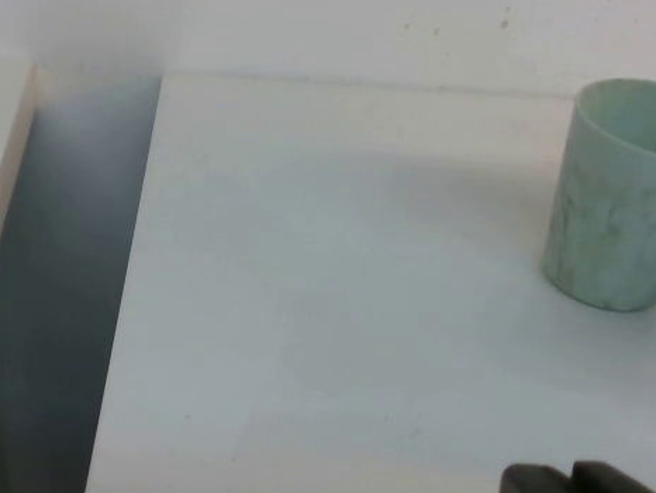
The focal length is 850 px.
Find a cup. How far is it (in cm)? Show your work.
Location: (620, 196)
Opposite edges: (606, 308), (650, 80)
Span in the image = sqrt((650 - 606)**2 + (308 - 80)**2) = 232 px
Actual span ~ 10.8 cm
Distance from the camera = focal length * actual span / span in the image = 850 * 10.8 / 232 = 39.6 cm
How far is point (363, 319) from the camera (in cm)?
39.2
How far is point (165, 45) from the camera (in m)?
0.58
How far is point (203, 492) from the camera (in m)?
0.31
